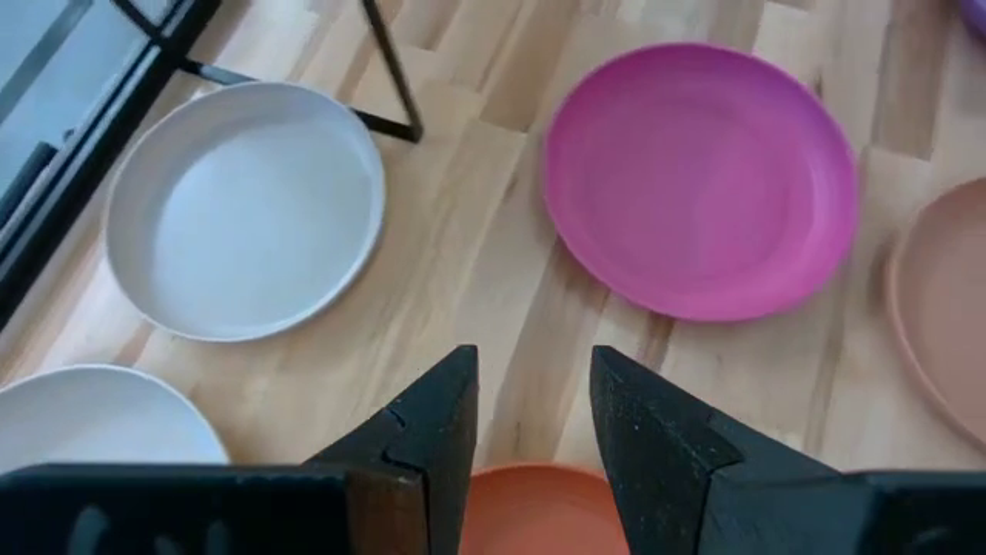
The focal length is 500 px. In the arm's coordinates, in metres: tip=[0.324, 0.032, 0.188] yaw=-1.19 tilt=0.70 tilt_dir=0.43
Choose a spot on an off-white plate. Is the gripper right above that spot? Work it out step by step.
Off-white plate: at (244, 213)
Going straight down, the gripper lands at: (530, 429)
Gap right in the image ≈ -0.195 m
Gap up in the image ≈ 0.144 m
Image right, in the arm's axes = (cos(yaw), sin(yaw)) = (cos(-1.19), sin(-1.19)) = (0.372, -0.928)
Image up, in the arm's axes = (-sin(yaw), cos(yaw)) = (0.928, 0.372)
Move = gap right × image right + gap up × image up = -0.195 × (0.372, -0.928) + 0.144 × (0.928, 0.372) = (0.061, 0.235) m
Target = tip + move = (0.324, 0.032) + (0.061, 0.235) = (0.385, 0.267) m
Length of the move = √(0.061² + 0.235²) = 0.243 m
Lined up (within 0.02 m)? 0.243 ≥ 0.02, so no
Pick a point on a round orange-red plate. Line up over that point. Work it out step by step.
Round orange-red plate: at (539, 507)
Going straight down, the gripper lands at: (530, 429)
Gap right in the image ≈ 0.003 m
Gap up in the image ≈ -0.043 m
Image right, in the arm's axes = (cos(yaw), sin(yaw)) = (cos(-1.19), sin(-1.19)) = (0.372, -0.928)
Image up, in the arm's axes = (-sin(yaw), cos(yaw)) = (0.928, 0.372)
Move = gap right × image right + gap up × image up = 0.003 × (0.372, -0.928) + (-0.043) × (0.928, 0.372) = (-0.039, -0.019) m
Target = tip + move = (0.324, 0.032) + (-0.039, -0.019) = (0.285, 0.013) m
Length of the move = √((-0.039)² + (-0.019)²) = 0.043 m
Lined up before moving (within 0.02 m)? 0.043 ≥ 0.02, so no
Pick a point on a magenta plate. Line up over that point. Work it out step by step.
Magenta plate: at (700, 161)
Going straight down, the gripper lands at: (530, 429)
Gap right in the image ≈ 0.121 m
Gap up in the image ≈ 0.175 m
Image right, in the arm's axes = (cos(yaw), sin(yaw)) = (cos(-1.19), sin(-1.19)) = (0.372, -0.928)
Image up, in the arm's axes = (-sin(yaw), cos(yaw)) = (0.928, 0.372)
Move = gap right × image right + gap up × image up = 0.121 × (0.372, -0.928) + 0.175 × (0.928, 0.372) = (0.207, -0.047) m
Target = tip + move = (0.324, 0.032) + (0.207, -0.047) = (0.531, -0.015) m
Length of the move = √(0.207² + (-0.047)²) = 0.212 m
Lined up before moving (within 0.02 m)? 0.212 ≥ 0.02, so no
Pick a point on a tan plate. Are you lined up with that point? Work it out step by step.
Tan plate: at (935, 267)
Going straight down, the gripper lands at: (530, 429)
Gap right in the image ≈ 0.261 m
Gap up in the image ≈ 0.095 m
Image right, in the arm's axes = (cos(yaw), sin(yaw)) = (cos(-1.19), sin(-1.19)) = (0.372, -0.928)
Image up, in the arm's axes = (-sin(yaw), cos(yaw)) = (0.928, 0.372)
Move = gap right × image right + gap up × image up = 0.261 × (0.372, -0.928) + 0.095 × (0.928, 0.372) = (0.185, -0.207) m
Target = tip + move = (0.324, 0.032) + (0.185, -0.207) = (0.509, -0.175) m
Length of the move = √(0.185² + (-0.207)²) = 0.278 m
Lined up (within 0.02 m)? 0.278 ≥ 0.02, so no
